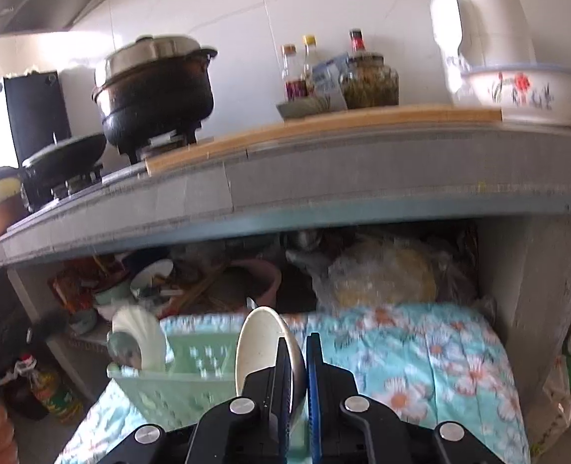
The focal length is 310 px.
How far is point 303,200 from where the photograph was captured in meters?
0.338

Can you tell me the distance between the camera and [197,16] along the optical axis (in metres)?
0.790

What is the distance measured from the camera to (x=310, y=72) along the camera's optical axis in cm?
73.4

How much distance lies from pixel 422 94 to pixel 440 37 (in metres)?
0.267

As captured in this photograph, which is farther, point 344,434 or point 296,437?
point 296,437

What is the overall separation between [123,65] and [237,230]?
449 millimetres

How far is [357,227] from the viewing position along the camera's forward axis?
2.126 feet

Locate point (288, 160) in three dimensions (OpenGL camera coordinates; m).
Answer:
(0.003, 0.077, -0.325)

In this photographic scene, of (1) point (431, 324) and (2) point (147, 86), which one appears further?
(2) point (147, 86)

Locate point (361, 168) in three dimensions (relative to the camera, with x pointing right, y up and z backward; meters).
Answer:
(0.077, 0.067, -0.307)

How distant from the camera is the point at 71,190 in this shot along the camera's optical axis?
59.7 centimetres

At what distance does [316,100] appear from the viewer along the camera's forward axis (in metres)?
0.614

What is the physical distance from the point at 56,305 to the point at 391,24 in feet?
4.624

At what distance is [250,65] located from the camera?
0.823 m

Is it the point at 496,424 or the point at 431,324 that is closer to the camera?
the point at 496,424

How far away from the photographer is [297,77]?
76.5 centimetres

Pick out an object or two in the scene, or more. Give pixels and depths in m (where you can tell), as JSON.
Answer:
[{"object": "white ceramic spoon", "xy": [262, 346]}, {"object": "basket", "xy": [180, 381], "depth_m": 0.235}]

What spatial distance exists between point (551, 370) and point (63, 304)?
144.8cm
